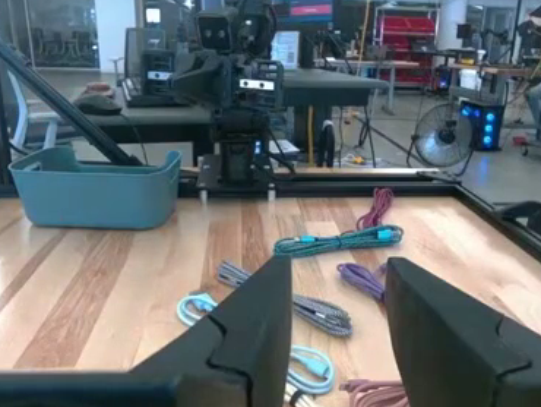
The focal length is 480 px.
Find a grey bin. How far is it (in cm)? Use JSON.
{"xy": [78, 193], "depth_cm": 59.4}
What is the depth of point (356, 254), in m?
0.58
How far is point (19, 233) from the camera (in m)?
0.60
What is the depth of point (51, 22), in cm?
416.8
